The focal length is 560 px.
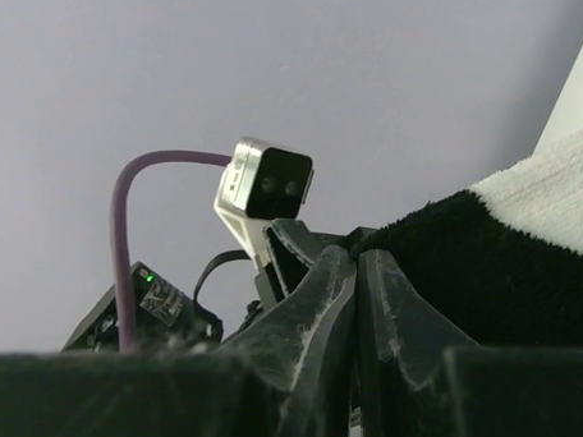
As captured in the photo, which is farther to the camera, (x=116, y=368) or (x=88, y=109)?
(x=88, y=109)

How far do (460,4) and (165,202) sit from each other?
39.1 cm

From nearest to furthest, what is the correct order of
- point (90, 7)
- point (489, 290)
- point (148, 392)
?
point (148, 392) → point (489, 290) → point (90, 7)

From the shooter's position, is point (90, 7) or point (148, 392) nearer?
point (148, 392)

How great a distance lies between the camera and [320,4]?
1.884ft

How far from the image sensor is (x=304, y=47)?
588mm

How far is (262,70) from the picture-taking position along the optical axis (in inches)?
23.44

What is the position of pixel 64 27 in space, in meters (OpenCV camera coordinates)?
(-0.226, -0.193, 0.581)

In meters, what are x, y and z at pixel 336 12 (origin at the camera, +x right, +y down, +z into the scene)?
(0.049, -0.219, 0.576)

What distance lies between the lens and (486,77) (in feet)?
1.959

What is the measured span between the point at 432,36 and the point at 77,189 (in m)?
0.421

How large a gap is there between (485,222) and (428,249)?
0.017m

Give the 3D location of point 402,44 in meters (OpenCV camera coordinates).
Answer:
(0.121, -0.190, 0.586)

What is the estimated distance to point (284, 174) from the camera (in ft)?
1.047

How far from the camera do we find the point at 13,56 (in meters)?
0.588

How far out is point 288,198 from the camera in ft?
1.061

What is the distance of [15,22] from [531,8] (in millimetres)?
537

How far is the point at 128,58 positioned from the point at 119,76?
21 mm

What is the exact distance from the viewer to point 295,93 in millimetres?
603

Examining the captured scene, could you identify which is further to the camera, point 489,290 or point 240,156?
point 240,156

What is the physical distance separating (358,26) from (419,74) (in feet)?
0.282

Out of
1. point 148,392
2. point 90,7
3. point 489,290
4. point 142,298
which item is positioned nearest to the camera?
point 148,392

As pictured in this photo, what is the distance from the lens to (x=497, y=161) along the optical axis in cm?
62.7
